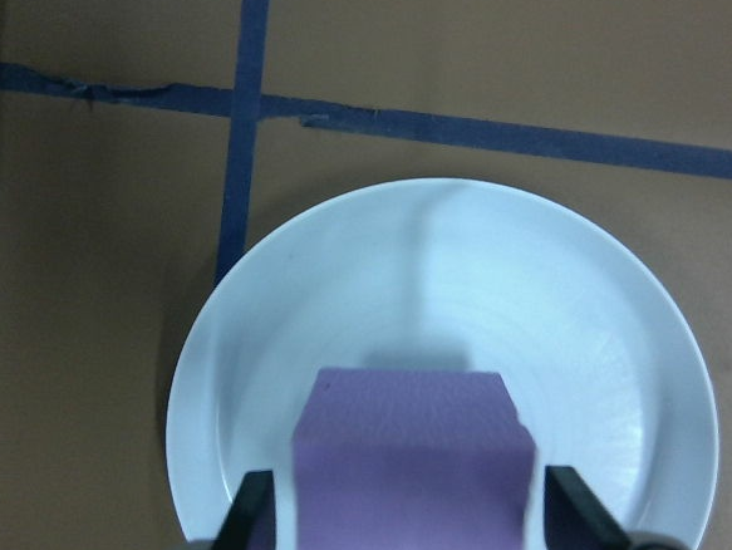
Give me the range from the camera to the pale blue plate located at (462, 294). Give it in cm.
About 21.5 centimeters.
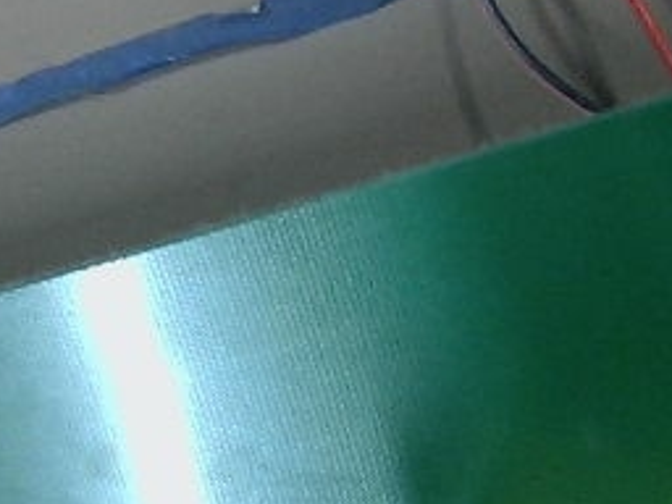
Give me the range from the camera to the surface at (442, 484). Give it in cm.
About 16.7 centimeters.
